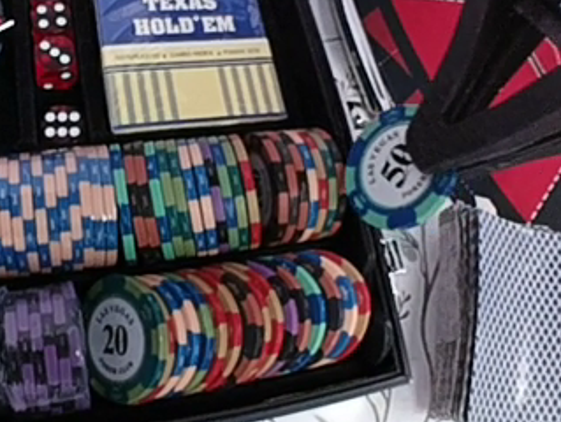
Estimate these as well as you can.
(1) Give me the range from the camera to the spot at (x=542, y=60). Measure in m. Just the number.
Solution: 0.321
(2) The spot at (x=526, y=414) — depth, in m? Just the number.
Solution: 0.215
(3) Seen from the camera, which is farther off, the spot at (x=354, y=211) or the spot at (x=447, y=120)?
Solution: spot at (x=354, y=211)
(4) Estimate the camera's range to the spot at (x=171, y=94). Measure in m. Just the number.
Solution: 0.211
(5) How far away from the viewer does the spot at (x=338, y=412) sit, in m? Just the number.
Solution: 0.221
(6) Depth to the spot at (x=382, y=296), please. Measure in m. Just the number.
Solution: 0.205
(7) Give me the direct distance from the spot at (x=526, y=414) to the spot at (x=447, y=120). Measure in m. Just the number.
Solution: 0.125
